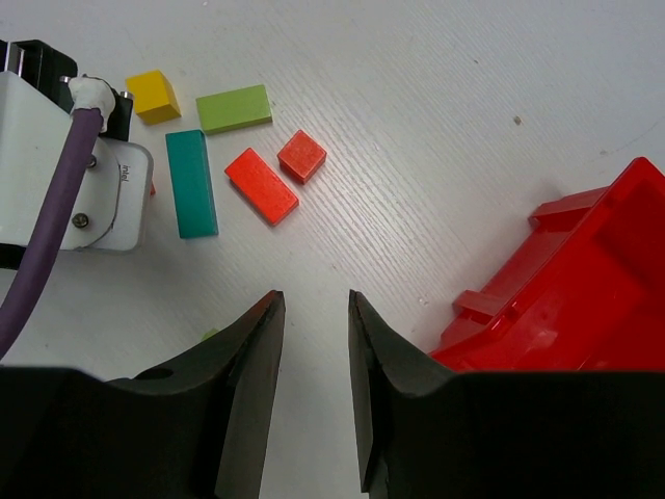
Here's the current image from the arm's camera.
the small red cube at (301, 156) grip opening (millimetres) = 27
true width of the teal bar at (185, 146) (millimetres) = 27
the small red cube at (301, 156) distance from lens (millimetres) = 279
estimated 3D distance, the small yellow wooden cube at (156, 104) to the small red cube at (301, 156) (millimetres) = 105
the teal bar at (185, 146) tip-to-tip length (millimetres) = 75
